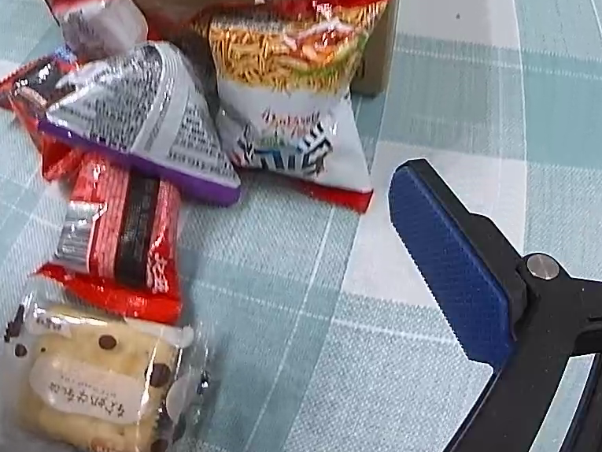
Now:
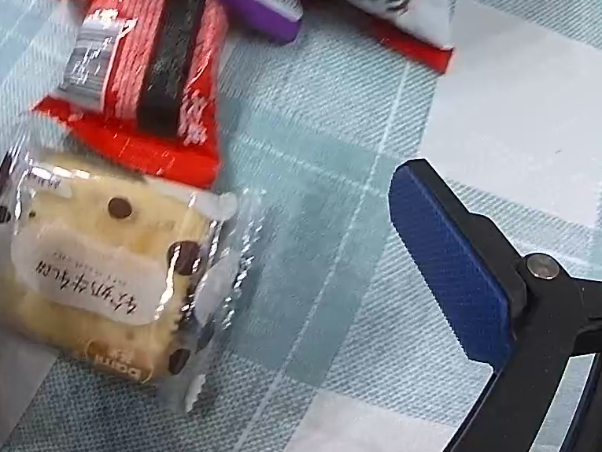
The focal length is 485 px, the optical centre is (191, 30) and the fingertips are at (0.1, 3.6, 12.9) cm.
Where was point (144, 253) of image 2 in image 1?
[128, 373]
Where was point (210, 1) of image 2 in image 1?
[162, 184]
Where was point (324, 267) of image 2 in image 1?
[270, 375]
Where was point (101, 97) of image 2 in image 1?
[86, 262]
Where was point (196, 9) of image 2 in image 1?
[152, 191]
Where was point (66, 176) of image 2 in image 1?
[66, 321]
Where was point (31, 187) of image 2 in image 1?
[40, 329]
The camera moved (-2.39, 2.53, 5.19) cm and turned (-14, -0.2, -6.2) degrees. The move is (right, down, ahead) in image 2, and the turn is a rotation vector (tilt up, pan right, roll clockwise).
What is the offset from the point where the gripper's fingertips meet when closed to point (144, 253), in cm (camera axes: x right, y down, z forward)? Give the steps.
Same point in image 1: (128, 373)
Lens distortion: too large to triangulate
Depth by eye ≈ 13.5 cm
Right of the camera ≈ -1.4 cm
Down from the camera ≈ 6.7 cm
From the fingertips = (right, down, depth) - fingertips = (-1.4, 6.7, 13.5) - (0.1, 3.6, 12.9) = (-1.5, 3.1, 0.6) cm
Between the fingers? no
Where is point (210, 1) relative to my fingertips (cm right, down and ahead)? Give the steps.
Same point in image 1: (162, 184)
Lens distortion: too large to triangulate
Depth by eye ≈ 17.3 cm
Right of the camera = (x - centre x) × depth / focal length = (210 - 191) × 17.3 / 485 = 0.7 cm
Down from the camera = (y - centre y) × depth / focal length = (1 - 30) × 17.3 / 485 = -1.0 cm
From the fingertips = (right, down, depth) - fingertips = (0.7, -1.0, 17.3) - (0.1, 3.6, 12.9) = (0.6, -4.6, 4.4) cm
Between the fingers? no
